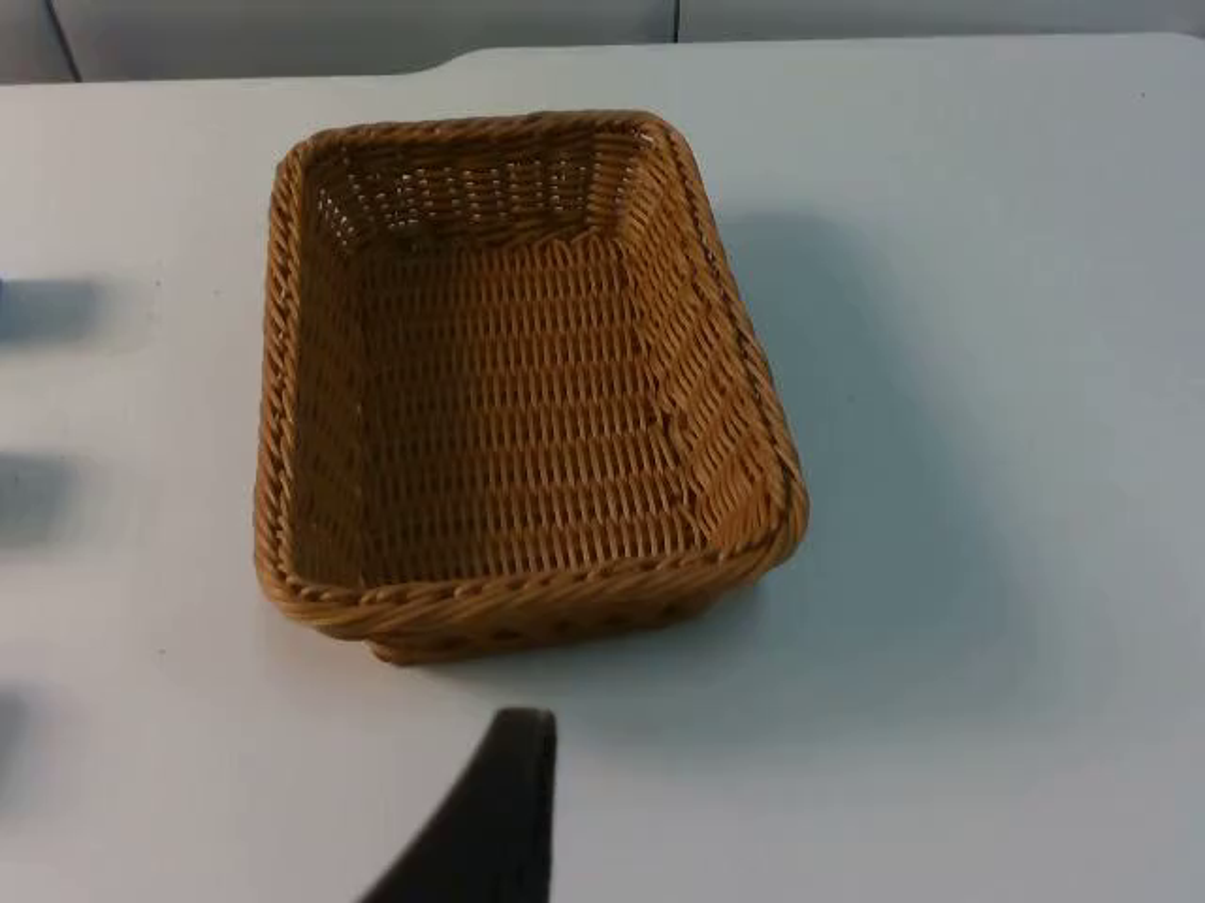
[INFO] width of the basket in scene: 20 centimeters.
